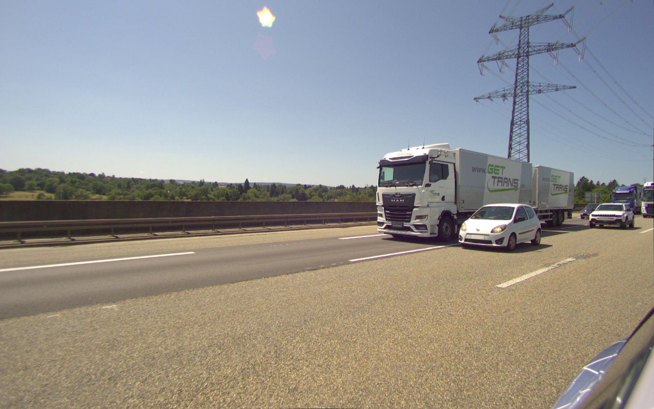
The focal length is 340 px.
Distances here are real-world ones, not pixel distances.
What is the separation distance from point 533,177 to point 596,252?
32.1 feet

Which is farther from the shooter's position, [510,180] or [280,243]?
[510,180]

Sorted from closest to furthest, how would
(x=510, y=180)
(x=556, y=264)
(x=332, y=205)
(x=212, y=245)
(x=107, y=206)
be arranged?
(x=556, y=264) → (x=212, y=245) → (x=107, y=206) → (x=510, y=180) → (x=332, y=205)

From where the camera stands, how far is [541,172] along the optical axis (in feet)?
63.9

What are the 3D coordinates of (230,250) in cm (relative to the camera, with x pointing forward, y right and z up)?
(1051, -285, -148)

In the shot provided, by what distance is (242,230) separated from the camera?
15.9 meters

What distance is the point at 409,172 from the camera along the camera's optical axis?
47.4 ft

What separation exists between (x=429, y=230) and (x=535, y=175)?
11.5 m

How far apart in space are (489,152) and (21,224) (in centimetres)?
1791

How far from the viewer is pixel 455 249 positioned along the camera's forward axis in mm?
10667

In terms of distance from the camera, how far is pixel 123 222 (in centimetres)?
1294

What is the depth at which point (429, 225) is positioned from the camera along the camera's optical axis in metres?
12.3

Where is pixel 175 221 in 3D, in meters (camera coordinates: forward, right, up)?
(14.15, -6.17, -0.82)

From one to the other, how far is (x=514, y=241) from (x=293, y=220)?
1175cm

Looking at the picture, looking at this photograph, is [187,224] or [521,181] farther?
[521,181]

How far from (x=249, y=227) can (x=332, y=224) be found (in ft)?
17.3

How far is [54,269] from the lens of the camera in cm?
741

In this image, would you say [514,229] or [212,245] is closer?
[514,229]

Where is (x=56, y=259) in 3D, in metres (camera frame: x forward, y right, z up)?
(8.63, -6.80, -1.45)

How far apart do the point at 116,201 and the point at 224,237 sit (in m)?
4.61

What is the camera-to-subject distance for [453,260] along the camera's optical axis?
8.74 metres

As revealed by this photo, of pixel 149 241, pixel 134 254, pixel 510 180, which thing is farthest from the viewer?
pixel 510 180

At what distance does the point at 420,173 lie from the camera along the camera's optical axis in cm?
1485
